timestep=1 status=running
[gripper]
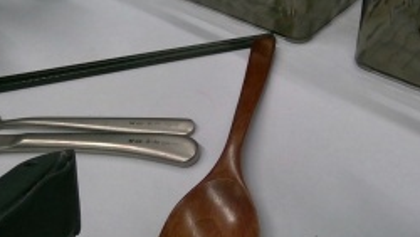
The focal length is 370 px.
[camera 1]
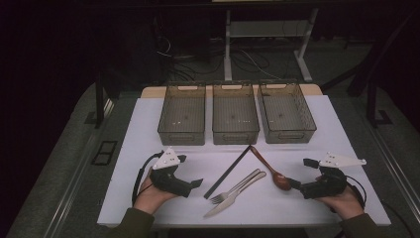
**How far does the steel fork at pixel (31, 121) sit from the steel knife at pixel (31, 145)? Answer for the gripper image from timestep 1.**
0.021 m

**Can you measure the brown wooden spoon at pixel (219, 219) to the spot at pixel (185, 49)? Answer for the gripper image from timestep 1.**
0.141 m

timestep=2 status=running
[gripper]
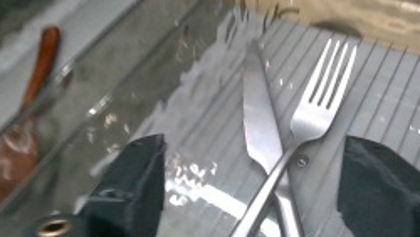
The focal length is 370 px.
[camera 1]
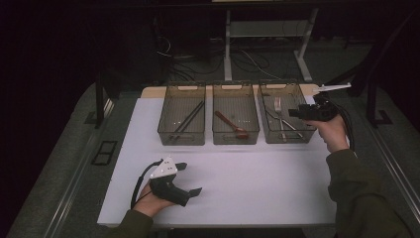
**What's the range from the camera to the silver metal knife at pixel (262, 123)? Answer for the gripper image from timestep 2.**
0.232 m

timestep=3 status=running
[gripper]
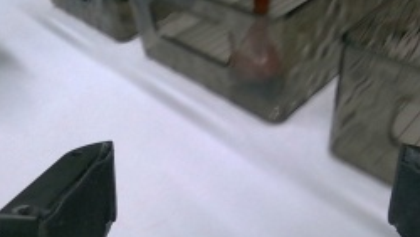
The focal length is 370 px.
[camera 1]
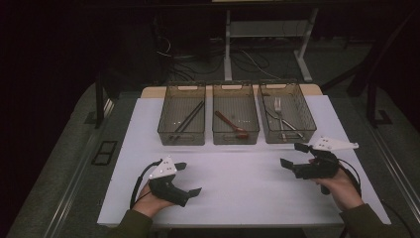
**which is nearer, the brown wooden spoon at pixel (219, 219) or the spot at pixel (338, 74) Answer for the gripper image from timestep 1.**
The brown wooden spoon at pixel (219, 219)

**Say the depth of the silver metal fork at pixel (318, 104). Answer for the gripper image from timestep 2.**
0.232 m

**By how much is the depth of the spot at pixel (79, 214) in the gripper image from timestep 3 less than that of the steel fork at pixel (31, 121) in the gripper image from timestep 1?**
0.156 m

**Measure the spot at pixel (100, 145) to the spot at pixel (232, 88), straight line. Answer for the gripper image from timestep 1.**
0.085 m

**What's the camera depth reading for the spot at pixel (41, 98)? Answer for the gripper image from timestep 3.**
0.296 m

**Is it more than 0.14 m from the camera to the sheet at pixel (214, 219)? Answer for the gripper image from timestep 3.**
Yep

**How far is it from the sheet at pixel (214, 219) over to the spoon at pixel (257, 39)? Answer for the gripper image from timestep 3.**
0.101 m

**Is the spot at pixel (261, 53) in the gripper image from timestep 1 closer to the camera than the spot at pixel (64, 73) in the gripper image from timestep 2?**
Nope

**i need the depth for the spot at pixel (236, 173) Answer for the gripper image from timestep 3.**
0.213 m

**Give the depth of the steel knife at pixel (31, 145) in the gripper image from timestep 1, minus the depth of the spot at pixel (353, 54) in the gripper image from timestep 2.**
-0.046 m

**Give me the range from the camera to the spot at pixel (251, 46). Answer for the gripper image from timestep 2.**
0.275 m

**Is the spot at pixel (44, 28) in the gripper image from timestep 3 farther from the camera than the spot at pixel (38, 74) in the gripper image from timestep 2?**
Yep

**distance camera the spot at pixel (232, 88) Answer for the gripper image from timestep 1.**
0.225 m

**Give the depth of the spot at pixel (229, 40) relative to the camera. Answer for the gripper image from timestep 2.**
0.247 m

